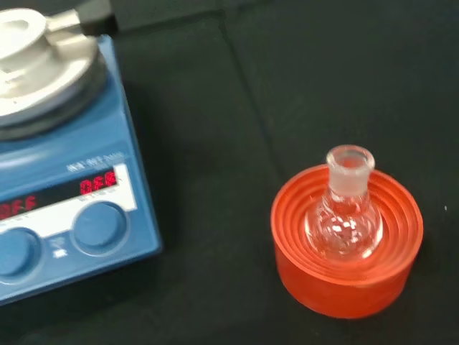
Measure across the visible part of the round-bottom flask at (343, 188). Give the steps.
Real span ≈ 7.5 cm
Opposite edges: (343, 146), (343, 261)
Span in pixels = 261 − 146 = 115 px
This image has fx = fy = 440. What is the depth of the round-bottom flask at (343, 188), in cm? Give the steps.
Depth = focal length × real span / span in pixels = 440 × 7.5 / 115 = 28.7 cm
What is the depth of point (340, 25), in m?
0.515
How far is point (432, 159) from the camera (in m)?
0.369
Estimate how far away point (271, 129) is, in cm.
41.7
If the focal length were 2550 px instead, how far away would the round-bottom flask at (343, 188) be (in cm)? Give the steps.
Depth = focal length × real span / span in pixels = 2550 × 7.5 / 115 = 166.3 cm
